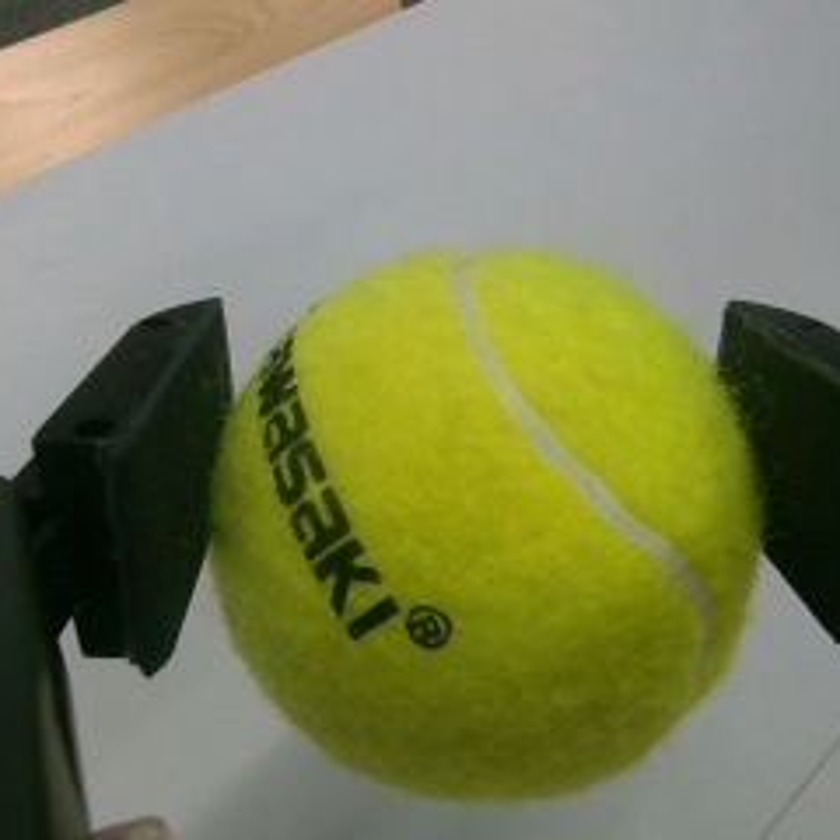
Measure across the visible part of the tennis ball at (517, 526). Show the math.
True size: about 6.5 cm
Edges: (215, 526), (757, 526)
Size in pixels = 757 - 215 = 542 px
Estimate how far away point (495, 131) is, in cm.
29.6
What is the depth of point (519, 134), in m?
0.297
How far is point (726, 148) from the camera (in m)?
0.304
